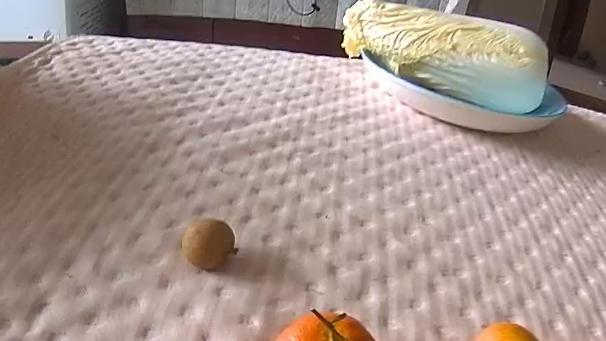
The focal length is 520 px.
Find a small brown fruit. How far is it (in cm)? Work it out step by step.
Pixel: (209, 240)
Edges: (181, 244), (234, 244)
Size in pixels = 234 - 181 = 53 px
Physical size ≈ 2.5 cm
Depth = focal length · physical size / size in pixels = 520 · 2.5 / 53 = 24.5 cm
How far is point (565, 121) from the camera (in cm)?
47.9
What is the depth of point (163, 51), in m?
0.508
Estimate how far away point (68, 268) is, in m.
0.238
